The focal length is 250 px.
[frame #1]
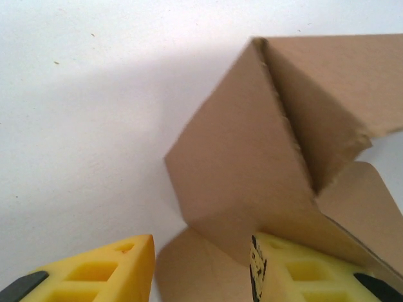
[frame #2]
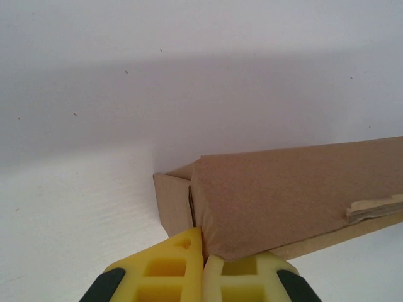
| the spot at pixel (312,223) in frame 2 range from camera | 8.5 cm |
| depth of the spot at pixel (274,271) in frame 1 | 6.3 cm |
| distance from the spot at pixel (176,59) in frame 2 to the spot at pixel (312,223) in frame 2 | 15.3 cm |
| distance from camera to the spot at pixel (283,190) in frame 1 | 7.0 cm |
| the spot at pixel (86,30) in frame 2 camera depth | 17.0 cm |
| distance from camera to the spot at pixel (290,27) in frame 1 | 24.7 cm |
